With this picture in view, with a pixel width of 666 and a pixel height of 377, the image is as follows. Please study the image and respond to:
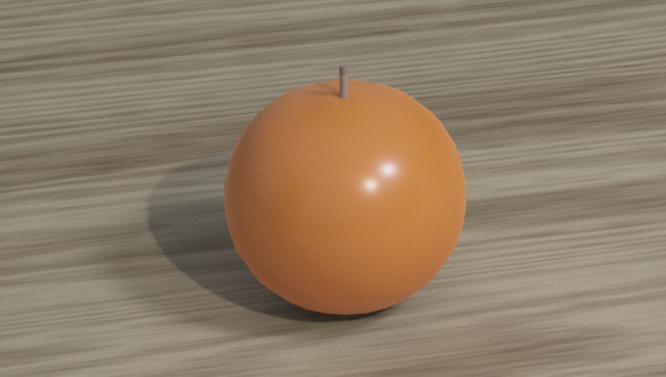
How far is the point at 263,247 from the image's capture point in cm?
65.9

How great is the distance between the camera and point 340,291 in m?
0.66

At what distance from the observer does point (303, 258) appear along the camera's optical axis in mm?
653

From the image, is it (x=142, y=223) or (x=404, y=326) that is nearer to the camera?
(x=404, y=326)

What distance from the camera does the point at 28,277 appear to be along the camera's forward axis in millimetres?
706

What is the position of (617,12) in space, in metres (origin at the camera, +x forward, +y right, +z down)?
(0.866, 0.106, -0.065)

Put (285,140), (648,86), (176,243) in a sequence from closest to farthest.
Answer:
(285,140)
(176,243)
(648,86)

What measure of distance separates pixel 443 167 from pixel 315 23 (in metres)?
0.21

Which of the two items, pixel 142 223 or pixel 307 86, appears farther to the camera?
pixel 142 223

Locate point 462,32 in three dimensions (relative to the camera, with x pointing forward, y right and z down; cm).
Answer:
(85.2, 4.7, -5.7)

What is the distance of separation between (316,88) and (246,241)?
0.161 feet

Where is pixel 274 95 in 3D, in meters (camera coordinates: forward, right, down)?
(0.810, -0.020, -0.032)

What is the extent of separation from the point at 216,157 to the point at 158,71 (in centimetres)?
6.9

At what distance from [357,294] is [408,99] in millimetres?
59

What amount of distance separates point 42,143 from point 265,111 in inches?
5.27

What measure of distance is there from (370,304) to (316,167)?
4.5 cm

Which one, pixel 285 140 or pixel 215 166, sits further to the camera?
pixel 215 166

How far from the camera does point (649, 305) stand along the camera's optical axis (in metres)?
0.69

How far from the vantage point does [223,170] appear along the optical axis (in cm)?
76.4

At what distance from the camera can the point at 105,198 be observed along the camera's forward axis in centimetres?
74.8

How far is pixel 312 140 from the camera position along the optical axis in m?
0.65

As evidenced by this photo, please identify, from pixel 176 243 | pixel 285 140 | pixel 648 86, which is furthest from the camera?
pixel 648 86

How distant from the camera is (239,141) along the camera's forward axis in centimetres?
67.6
